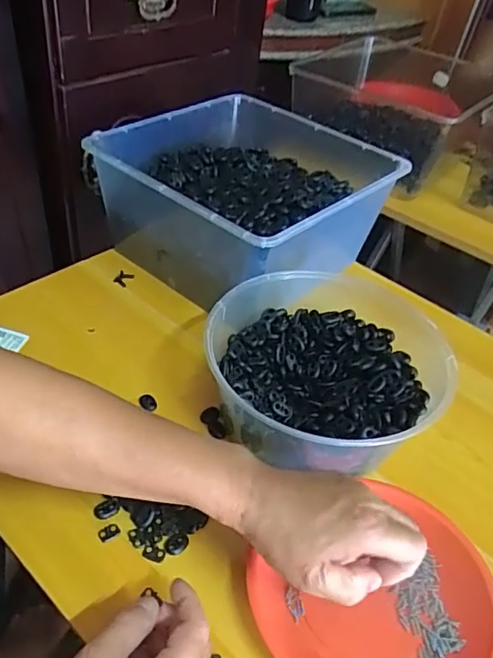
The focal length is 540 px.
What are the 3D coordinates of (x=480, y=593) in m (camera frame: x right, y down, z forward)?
(0.185, 0.215, 0.418)

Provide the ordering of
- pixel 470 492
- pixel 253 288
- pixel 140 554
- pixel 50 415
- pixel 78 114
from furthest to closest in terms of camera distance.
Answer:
pixel 78 114 > pixel 253 288 > pixel 470 492 > pixel 140 554 > pixel 50 415

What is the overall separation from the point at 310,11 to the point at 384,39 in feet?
0.815

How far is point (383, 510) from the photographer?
1.177 ft

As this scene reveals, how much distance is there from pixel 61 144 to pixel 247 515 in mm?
656

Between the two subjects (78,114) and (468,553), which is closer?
(468,553)

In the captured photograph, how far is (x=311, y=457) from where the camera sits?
0.453 metres

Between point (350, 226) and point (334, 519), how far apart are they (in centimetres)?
44.3

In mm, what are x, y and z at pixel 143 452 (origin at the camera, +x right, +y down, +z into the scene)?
(-70, 86, 347)

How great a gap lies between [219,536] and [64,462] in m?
0.161

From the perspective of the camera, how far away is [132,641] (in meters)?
0.312

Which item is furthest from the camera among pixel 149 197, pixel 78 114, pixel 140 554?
pixel 78 114

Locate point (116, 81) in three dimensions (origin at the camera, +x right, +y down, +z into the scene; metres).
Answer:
(-0.183, -0.328, 0.775)

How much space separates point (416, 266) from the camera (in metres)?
1.815

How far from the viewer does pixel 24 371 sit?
1.118 ft

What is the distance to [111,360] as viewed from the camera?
0.631 m

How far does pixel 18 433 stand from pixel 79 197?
631 millimetres

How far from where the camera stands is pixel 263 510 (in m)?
0.349

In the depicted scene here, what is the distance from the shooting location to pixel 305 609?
402mm

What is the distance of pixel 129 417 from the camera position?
356mm

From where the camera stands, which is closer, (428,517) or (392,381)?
(428,517)

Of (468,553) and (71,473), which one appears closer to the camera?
(71,473)

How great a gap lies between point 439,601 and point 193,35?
2.614 feet
